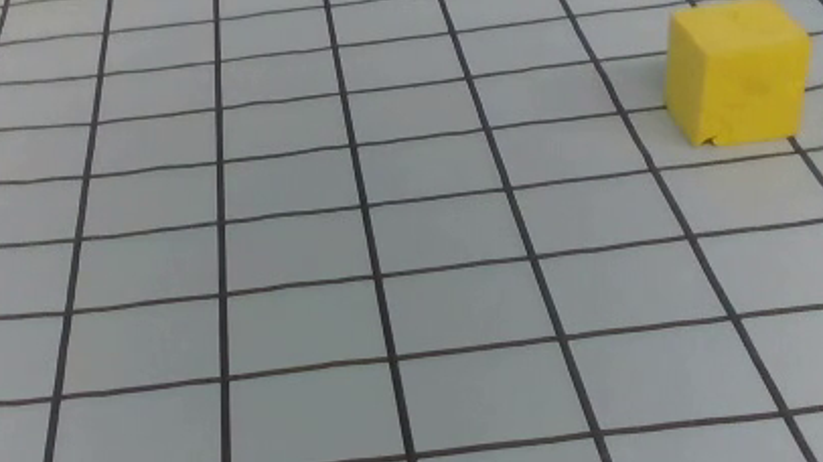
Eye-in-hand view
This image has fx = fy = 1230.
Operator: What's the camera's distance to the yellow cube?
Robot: 42.3 centimeters from the camera.
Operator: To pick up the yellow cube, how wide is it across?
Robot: Roughly 4.8 centimeters.
